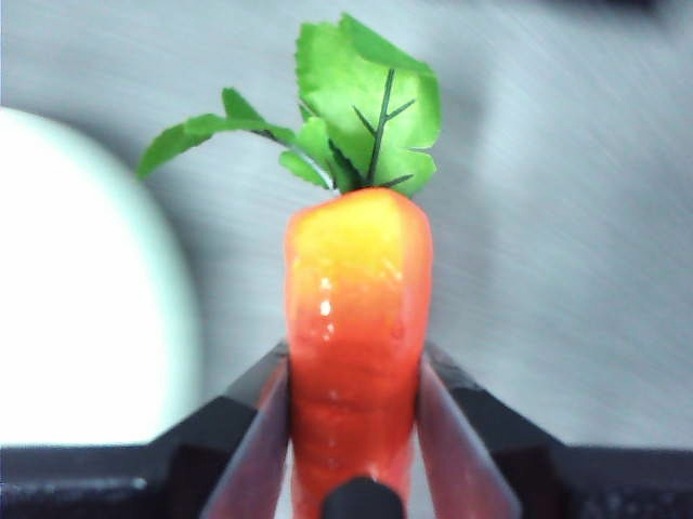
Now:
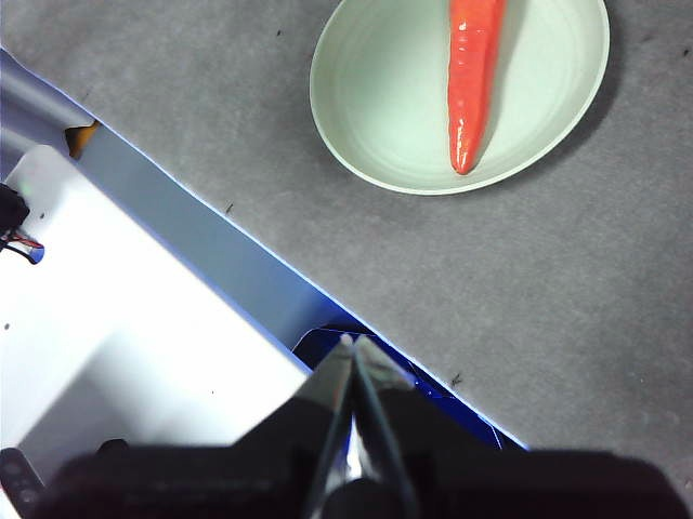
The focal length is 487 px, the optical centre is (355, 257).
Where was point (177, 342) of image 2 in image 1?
out of view
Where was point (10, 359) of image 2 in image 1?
out of view
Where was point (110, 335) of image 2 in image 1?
out of view
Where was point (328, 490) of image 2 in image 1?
on the gripper
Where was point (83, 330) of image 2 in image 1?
out of view
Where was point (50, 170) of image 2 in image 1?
out of view
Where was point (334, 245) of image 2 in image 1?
out of view
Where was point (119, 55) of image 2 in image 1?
out of view
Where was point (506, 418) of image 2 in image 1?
out of view
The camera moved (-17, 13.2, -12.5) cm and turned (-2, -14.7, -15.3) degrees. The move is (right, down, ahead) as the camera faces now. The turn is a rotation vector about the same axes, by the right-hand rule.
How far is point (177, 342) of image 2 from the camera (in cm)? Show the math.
In image 1: out of view, so can't triangulate
Depth by eye ≈ 38.2 cm
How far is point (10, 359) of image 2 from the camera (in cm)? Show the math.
In image 1: out of view, so can't triangulate
Depth by eye ≈ 43.9 cm
